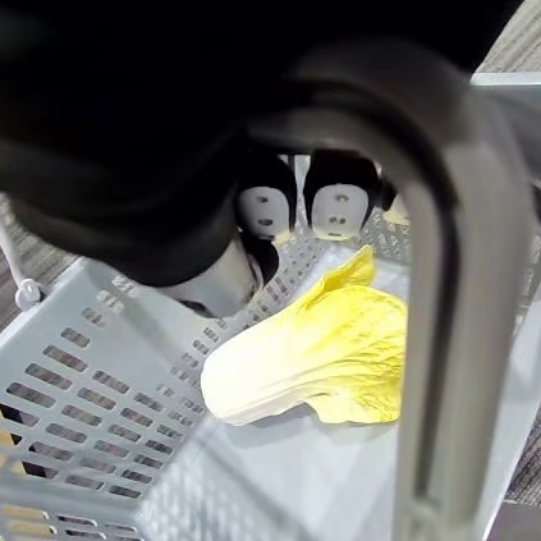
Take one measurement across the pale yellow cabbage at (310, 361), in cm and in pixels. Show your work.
Physical size ≈ 10.2 cm
Opposite edges: (278, 311), (350, 423)
Size in pixels = sqrt((350 - 278)^2 + (423 - 311)^2) = 133 px
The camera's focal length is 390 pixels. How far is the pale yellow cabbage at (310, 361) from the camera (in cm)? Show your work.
Depth = focal length * physical size / size in pixels = 390 * 10.2 / 133 = 29.9 cm
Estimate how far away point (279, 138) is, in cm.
6.9
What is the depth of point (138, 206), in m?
0.065
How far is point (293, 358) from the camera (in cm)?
28.7
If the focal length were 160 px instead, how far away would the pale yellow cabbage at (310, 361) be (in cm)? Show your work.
Depth = focal length * physical size / size in pixels = 160 * 10.2 / 133 = 12.3 cm
